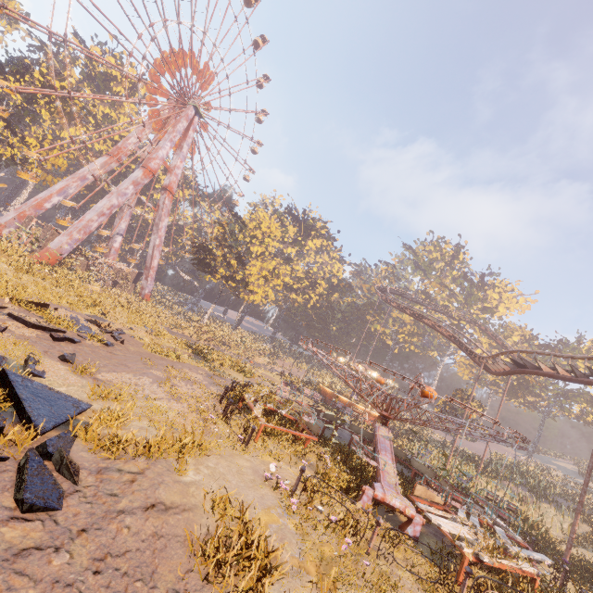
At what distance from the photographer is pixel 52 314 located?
13.4 metres

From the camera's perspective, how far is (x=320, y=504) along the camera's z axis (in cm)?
767

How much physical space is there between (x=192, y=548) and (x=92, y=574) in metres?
1.32

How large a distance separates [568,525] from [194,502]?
91.8 ft

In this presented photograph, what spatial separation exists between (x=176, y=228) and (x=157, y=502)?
239ft

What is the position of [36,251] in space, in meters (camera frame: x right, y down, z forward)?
(-26.35, -4.56, 30.06)

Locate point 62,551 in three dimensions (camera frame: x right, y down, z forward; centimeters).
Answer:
(-298, 325, 377)

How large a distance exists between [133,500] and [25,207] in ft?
134

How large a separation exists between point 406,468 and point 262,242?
33.2m

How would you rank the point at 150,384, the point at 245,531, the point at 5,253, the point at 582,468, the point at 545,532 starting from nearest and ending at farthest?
1. the point at 245,531
2. the point at 150,384
3. the point at 545,532
4. the point at 5,253
5. the point at 582,468

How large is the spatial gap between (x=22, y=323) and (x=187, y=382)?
643 cm

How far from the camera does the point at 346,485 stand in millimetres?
9141

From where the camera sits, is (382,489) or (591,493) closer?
(382,489)

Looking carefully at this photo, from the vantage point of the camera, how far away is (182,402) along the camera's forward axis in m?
10.1

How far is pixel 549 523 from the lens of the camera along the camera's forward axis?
2200 cm

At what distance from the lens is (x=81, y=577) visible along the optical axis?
3584mm

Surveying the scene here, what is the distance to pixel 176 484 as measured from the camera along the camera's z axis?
5648mm

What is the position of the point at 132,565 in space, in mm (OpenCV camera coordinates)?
(-2221, 3656, 4027)

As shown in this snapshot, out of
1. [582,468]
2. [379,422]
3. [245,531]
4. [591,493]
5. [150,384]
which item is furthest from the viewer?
[582,468]

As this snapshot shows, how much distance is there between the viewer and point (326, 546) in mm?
6023

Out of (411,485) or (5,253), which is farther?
(5,253)

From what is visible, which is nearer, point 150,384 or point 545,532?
point 150,384

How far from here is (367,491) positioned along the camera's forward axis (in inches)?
339
